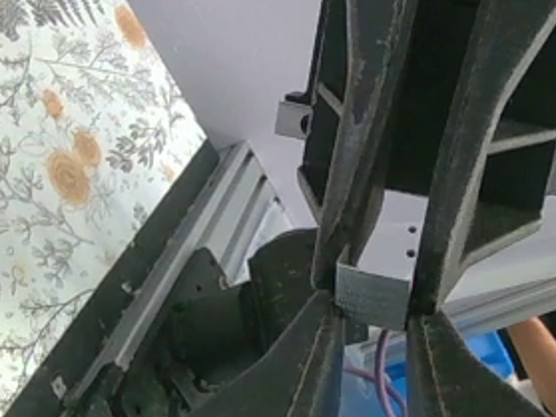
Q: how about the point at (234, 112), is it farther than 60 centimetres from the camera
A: Yes.
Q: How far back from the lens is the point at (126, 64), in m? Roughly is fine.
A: That's 0.68 metres.
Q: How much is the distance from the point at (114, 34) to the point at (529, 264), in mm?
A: It comes to 396 millimetres.
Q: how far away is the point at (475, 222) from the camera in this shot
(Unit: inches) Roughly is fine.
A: That's 7 inches.
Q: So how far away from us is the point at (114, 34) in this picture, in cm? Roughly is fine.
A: Around 68 centimetres.
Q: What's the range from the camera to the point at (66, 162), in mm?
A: 550 millimetres from the camera.
